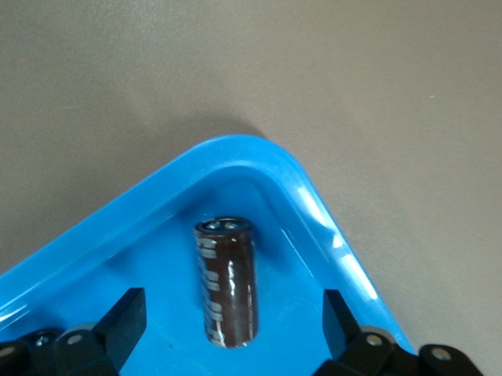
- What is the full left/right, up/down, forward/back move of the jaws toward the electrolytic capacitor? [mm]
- Left: 2 mm, up: 20 mm and back: 18 mm
